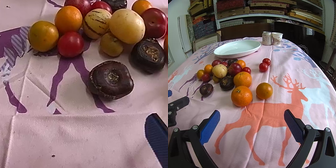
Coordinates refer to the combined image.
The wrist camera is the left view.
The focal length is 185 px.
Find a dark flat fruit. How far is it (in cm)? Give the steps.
Location: (110, 80)
Opposite edges: (89, 91), (129, 71)
Size in pixels = √((129 − 89)² + (91 − 71)²) = 45 px
Real size ≈ 4.4 cm
Depth = focal length × real size ÷ size in pixels = 185 × 4.4 ÷ 45 = 18.1 cm
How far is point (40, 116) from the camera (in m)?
0.169
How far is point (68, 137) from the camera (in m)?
0.156
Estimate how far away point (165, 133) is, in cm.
8.4
